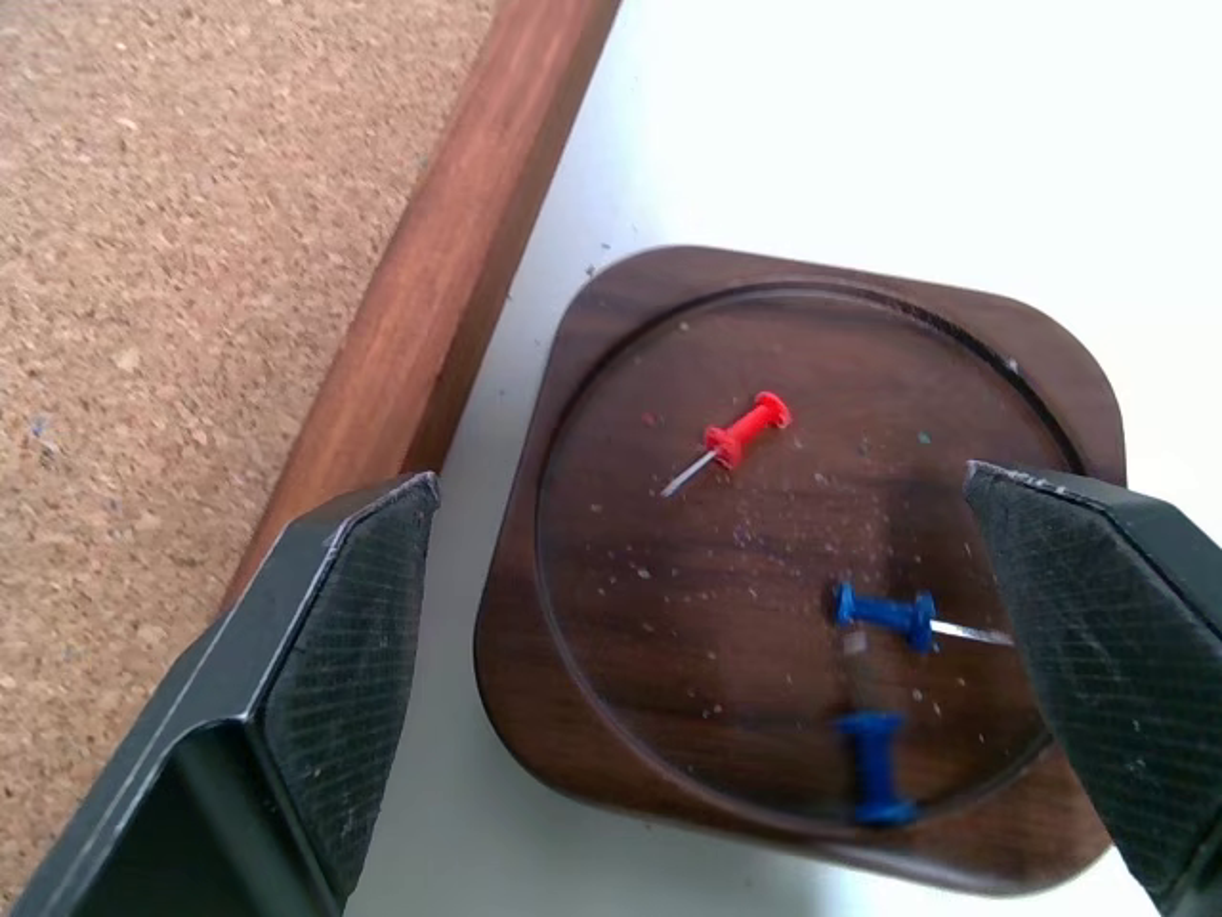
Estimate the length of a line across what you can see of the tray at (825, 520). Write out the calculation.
True size ≈ 9.1 cm
Edge pixels: (773, 840), (867, 273)
Size in the image = √((867 - 773)² + (840 - 273)²) = 575 px
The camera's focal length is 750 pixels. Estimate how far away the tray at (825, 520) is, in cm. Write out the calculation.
Depth = focal length · true size / size in the image = 750 · 9.1 / 575 = 11.9 cm
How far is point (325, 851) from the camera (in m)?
0.065
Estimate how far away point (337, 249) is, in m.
0.136
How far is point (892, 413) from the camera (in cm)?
12.1
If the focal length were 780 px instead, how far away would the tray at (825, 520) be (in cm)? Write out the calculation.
Depth = focal length · true size / size in the image = 780 · 9.1 / 575 = 12.3 cm
